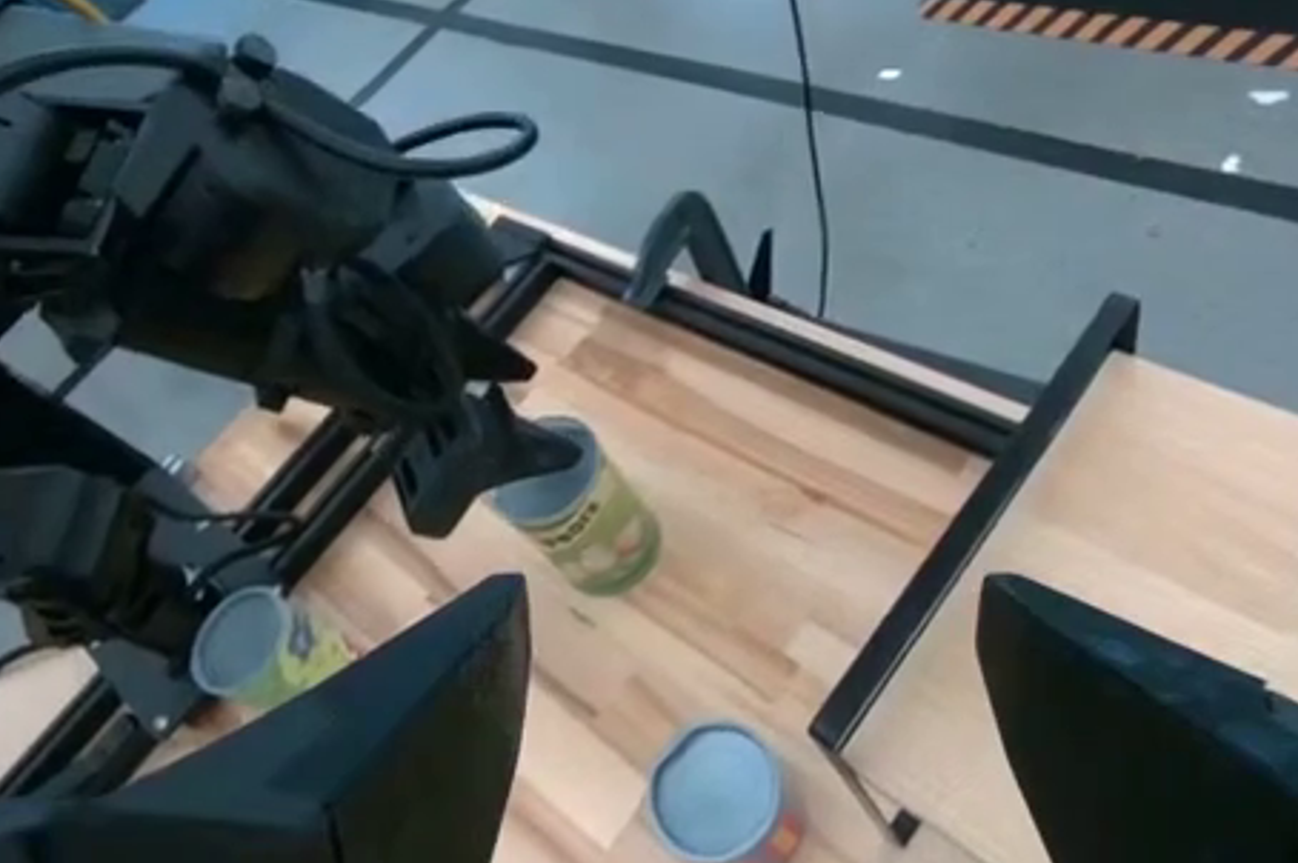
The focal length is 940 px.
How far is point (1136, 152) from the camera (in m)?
1.694
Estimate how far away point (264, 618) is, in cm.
54.7
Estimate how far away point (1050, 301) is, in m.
1.580
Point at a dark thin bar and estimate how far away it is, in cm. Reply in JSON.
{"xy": [1107, 338], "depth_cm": 35.0}
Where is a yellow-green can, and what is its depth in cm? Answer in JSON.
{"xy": [576, 510], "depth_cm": 49.3}
